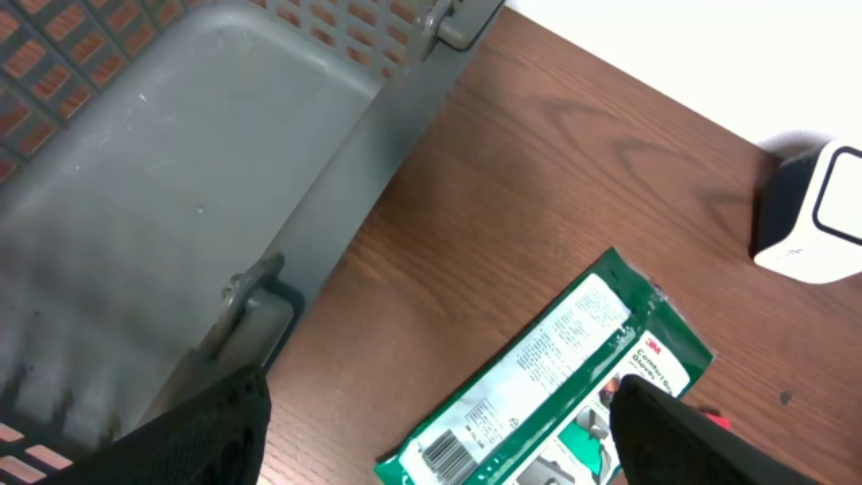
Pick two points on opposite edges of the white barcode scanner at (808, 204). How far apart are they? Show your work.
True size ≈ 13.6 cm
Opposite edges: (808, 151), (808, 282)
Size in pixels = 282 − 151 = 131 px
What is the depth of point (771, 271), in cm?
46.4
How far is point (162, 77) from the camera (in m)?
0.38
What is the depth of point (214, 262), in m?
0.35
